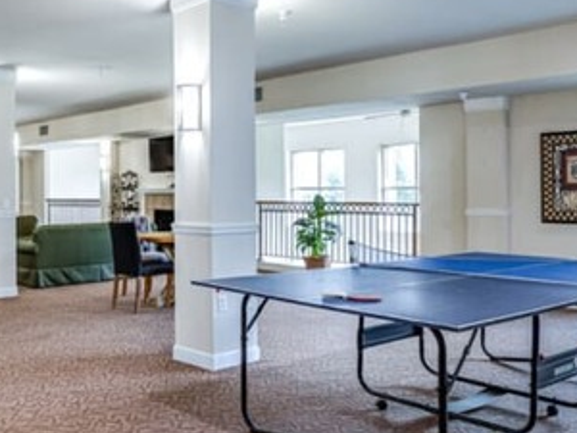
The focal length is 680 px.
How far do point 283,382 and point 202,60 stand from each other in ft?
7.06

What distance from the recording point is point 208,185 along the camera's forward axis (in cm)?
453

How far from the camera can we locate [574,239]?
7103 mm

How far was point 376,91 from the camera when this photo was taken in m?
7.18

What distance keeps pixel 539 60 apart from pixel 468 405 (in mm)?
3516

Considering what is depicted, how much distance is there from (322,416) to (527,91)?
14.8ft

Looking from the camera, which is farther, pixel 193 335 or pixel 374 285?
pixel 193 335

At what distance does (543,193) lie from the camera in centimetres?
725

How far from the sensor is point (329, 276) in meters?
3.86

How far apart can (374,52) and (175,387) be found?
4.08 meters

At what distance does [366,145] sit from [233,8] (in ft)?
27.8

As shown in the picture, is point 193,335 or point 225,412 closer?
point 225,412

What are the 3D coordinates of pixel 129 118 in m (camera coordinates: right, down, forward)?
(-2.46, -1.52, 10.29)

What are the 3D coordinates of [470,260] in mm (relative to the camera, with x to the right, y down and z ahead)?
(1210, 292, 4845)

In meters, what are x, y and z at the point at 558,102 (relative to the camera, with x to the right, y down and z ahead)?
(2.64, -1.14, 7.13)

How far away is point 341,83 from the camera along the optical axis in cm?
748

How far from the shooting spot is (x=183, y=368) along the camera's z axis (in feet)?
15.0

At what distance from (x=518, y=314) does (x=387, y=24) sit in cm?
346

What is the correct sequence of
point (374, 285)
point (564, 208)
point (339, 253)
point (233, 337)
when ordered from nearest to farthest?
1. point (374, 285)
2. point (233, 337)
3. point (564, 208)
4. point (339, 253)

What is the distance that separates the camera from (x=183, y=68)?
15.2 ft

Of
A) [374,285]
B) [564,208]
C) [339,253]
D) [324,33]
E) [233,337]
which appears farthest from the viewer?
[339,253]

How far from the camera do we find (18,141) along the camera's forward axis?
1296 centimetres

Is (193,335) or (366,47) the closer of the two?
(193,335)
